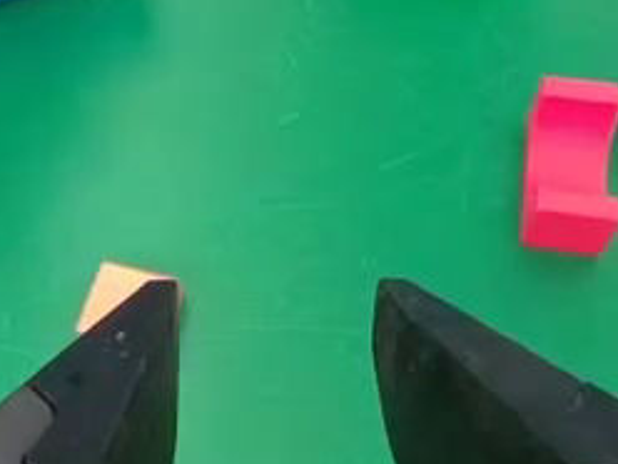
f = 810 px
> Tell me: point (105,460) or point (198,208), which is nearer the camera? Return JSON.
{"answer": "point (105,460)"}
> Any idea how far point (105,460) is from point (325,412) (cm)? Return JSON.
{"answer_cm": 24.5}
> Taking 20 cm as the threshold, is point (203,41) beyond it from the camera? Return JSON.
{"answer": true}
> what depth is point (494,185) at
Use cm. Return JSON.
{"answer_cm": 34.7}
> depth check: point (596,417) vs point (205,377), which is farther
Return JSON.
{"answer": "point (205,377)"}
> In three-dimensional space, how far apart are point (203,41) and point (494,185) (cm)? Return JSON.
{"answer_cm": 15.2}
> Please determine how far apart point (198,208) and point (596,417) are. Use cm. Return JSON.
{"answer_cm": 28.0}
> depth of point (325,412)
Use cm. Return JSON.
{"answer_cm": 30.2}
